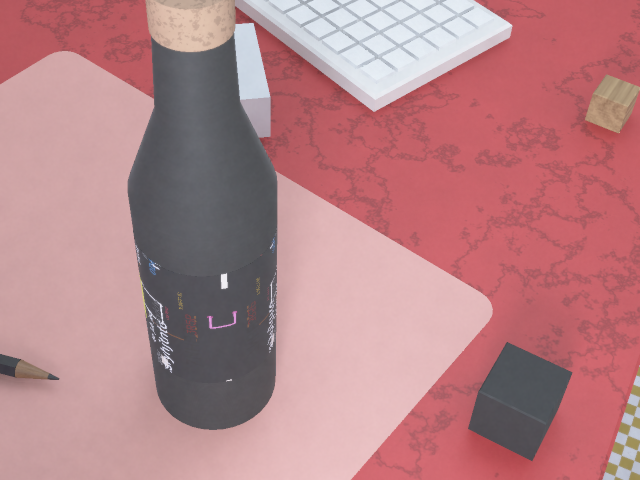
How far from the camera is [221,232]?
1.258 ft

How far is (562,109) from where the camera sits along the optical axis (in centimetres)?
65.7

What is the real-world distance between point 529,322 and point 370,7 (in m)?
0.27

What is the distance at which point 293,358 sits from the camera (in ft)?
1.69

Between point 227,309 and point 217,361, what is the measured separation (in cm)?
3.6

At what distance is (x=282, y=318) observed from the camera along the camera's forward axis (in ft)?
1.75

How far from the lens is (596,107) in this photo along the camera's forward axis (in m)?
0.64

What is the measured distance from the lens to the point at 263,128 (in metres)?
0.62

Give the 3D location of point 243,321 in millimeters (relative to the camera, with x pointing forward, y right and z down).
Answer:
(430, -33, 35)

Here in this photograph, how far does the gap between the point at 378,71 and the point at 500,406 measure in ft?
0.87

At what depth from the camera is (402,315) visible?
537 millimetres

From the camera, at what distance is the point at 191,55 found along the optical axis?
1.111 ft

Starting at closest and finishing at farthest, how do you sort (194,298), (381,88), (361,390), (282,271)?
1. (194,298)
2. (361,390)
3. (282,271)
4. (381,88)

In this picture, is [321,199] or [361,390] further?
[321,199]

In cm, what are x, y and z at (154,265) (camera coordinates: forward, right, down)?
(40.5, -6.7, 1.0)

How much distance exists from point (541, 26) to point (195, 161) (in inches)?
16.70

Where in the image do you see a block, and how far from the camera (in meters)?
(612,103), 0.631 meters

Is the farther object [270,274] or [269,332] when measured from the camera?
[269,332]
